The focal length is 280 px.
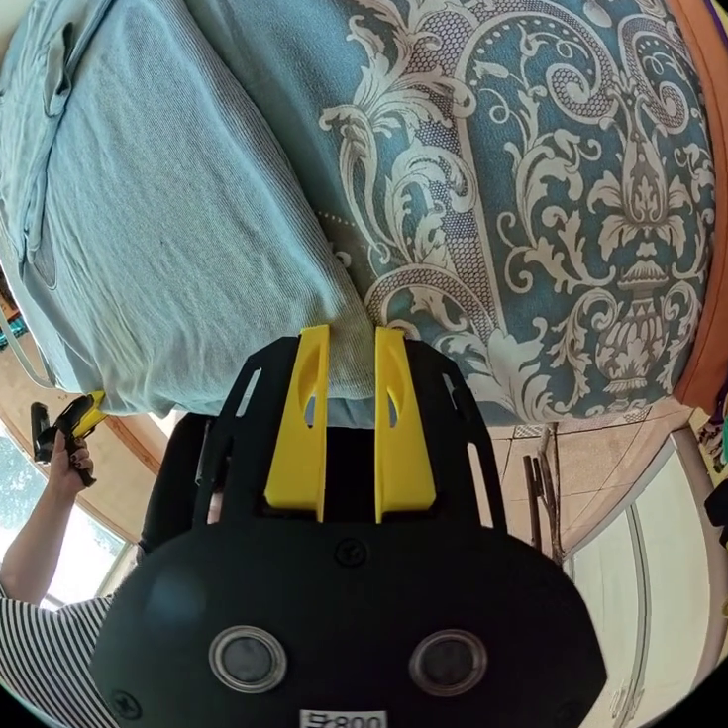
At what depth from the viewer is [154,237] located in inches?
10.37

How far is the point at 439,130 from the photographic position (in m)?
0.15

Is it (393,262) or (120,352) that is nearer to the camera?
(393,262)

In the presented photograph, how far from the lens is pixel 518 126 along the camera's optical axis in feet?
0.44

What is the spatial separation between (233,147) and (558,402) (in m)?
0.41

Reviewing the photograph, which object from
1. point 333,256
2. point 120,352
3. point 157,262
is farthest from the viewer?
point 120,352

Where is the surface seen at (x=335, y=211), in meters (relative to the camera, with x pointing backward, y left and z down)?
(-0.207, 0.024, -0.126)

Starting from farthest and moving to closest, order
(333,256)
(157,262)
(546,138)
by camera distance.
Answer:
(157,262) → (333,256) → (546,138)

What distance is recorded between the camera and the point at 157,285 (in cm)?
31.0

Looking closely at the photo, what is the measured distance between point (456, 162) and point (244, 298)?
0.25 m

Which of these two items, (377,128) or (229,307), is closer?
(377,128)

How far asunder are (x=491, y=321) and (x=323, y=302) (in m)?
0.16

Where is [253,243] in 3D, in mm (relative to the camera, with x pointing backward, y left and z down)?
(-239, 108, -116)

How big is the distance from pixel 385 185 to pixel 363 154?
3.1 cm

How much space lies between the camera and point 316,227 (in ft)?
0.70

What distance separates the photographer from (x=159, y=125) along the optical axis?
170 mm

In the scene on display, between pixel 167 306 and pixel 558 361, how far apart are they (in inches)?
18.97

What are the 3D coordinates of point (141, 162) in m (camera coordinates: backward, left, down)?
(-0.202, 0.262, -0.229)

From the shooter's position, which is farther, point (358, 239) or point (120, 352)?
point (120, 352)

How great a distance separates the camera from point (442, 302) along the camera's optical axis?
0.756ft

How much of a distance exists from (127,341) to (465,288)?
1.929 ft

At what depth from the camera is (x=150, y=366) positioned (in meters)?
0.43

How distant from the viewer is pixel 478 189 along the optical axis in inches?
6.62
